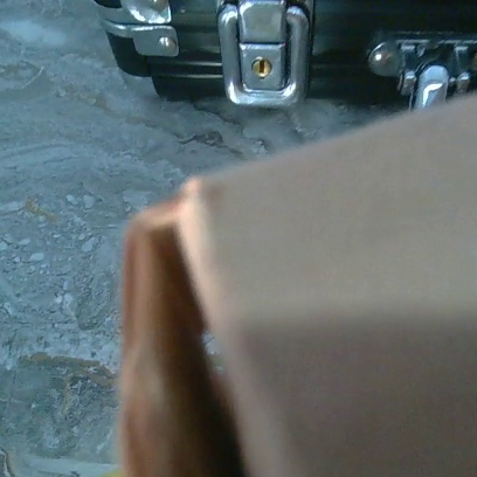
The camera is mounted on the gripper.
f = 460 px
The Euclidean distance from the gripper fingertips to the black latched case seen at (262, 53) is 10.8 centimetres.
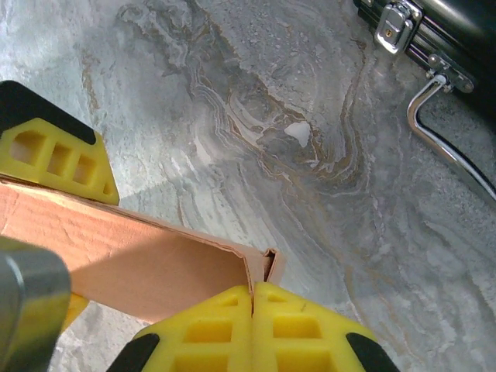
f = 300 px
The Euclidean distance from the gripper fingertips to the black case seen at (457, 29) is 19.7 centimetres.
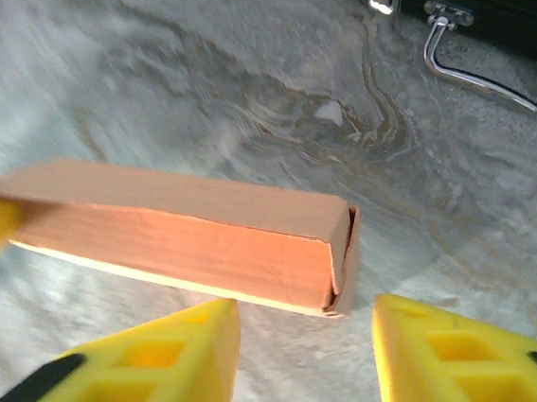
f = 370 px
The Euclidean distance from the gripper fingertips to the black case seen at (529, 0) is 23.2 centimetres.
